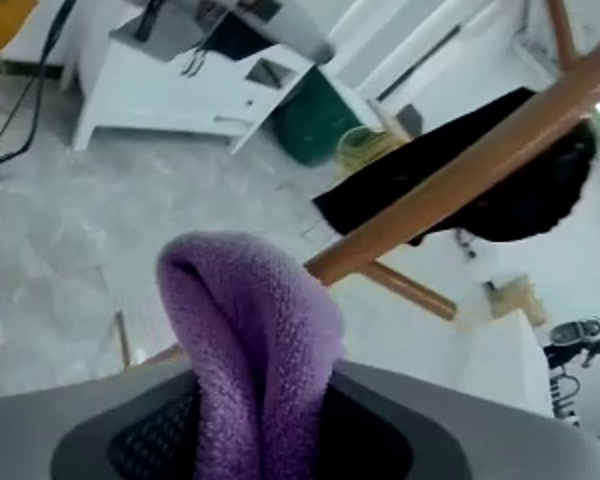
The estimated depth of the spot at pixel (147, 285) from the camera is 104 centimetres.
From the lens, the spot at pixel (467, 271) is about 403 centimetres away.
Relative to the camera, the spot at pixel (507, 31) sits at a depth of 294 centimetres.
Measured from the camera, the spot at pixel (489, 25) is 271 centimetres away.
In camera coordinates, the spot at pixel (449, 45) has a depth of 280 centimetres.
